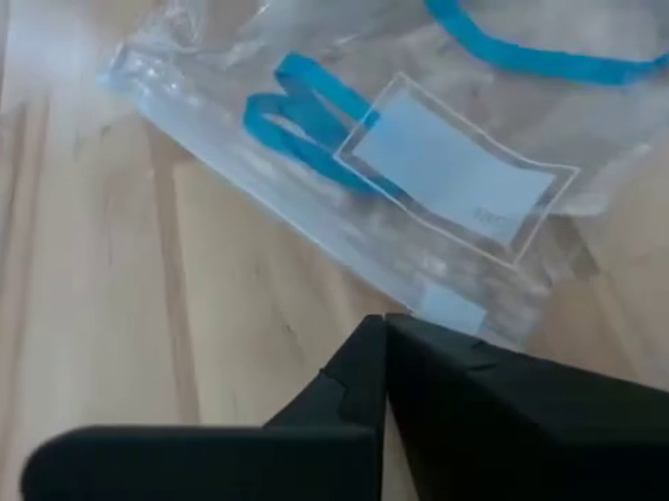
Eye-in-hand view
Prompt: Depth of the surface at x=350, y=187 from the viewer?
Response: 128 millimetres.

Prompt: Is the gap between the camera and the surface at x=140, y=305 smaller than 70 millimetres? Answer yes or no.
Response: No.

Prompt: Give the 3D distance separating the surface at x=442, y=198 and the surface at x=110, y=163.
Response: 118 millimetres.

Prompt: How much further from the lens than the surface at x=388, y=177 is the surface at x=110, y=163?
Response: 37 millimetres.

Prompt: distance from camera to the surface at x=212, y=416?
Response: 118 millimetres.

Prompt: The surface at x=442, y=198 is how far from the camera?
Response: 119 millimetres.

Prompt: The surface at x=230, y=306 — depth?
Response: 127 millimetres.

